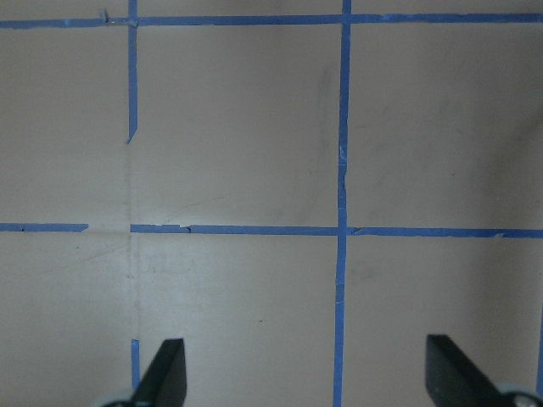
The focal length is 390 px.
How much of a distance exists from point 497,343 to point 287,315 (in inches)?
9.81

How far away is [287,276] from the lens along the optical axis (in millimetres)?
467

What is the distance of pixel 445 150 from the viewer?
0.446 meters

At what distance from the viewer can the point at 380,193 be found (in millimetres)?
453

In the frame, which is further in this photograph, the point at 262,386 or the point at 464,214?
the point at 262,386

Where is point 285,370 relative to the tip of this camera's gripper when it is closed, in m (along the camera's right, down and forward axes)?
(0.003, 0.145, 0.317)

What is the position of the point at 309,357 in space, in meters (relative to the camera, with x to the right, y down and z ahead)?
(0.043, 0.185, 0.474)

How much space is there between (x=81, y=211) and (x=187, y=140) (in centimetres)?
15.6

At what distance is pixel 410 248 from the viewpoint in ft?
1.500

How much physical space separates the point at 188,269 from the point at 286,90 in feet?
0.783

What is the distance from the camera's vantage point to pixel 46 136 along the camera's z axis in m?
0.466

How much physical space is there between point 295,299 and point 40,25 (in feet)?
1.436

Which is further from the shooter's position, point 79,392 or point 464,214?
point 79,392

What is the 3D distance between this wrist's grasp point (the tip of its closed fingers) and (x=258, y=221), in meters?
0.306

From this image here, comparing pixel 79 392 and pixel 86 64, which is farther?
pixel 79 392

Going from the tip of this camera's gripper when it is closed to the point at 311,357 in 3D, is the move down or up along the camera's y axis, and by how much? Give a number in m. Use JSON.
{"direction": "down", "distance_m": 0.127}

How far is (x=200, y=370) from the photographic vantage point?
1.582ft

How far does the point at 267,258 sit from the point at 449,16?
0.339m

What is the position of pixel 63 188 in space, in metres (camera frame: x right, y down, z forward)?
(-0.251, -0.018, 0.471)

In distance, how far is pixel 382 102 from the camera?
44.4 centimetres

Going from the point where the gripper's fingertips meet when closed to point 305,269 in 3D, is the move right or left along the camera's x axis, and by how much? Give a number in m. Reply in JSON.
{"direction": "right", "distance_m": 0.027}

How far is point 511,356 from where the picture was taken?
462mm

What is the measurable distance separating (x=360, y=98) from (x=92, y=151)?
31.7 centimetres

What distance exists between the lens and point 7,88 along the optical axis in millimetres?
463

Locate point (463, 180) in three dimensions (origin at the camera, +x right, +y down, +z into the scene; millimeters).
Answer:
(216, -27, 448)
